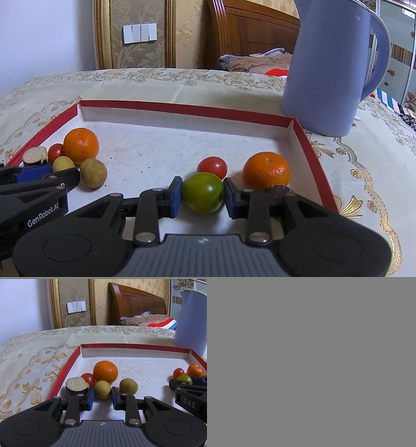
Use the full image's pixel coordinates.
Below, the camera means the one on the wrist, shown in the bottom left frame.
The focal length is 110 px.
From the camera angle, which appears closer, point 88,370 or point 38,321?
point 88,370

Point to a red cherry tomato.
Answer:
(87,379)

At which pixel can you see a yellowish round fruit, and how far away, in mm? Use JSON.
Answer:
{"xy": [102, 389], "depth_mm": 151}

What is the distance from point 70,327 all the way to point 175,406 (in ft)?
1.80

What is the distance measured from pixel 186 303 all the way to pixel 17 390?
0.55 meters

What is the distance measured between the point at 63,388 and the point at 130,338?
0.30 meters

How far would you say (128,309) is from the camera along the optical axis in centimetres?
113.3

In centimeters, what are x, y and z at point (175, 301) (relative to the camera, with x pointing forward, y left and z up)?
(245.8, -227.1, 193.9)

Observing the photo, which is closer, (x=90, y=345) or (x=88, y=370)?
(x=88, y=370)

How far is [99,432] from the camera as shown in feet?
0.17

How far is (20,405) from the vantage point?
0.14 m

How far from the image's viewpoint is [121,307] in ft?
3.44

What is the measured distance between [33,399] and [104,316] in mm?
1097

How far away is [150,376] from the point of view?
20.5cm

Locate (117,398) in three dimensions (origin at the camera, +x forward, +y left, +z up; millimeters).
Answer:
(105, -14, -36)

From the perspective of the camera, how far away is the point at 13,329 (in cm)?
57.8

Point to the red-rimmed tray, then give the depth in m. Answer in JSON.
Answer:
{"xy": [132, 346], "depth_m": 0.254}

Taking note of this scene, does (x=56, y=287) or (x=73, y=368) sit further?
(x=56, y=287)

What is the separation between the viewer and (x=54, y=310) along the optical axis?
0.69 metres

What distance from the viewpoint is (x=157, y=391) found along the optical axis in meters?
0.17
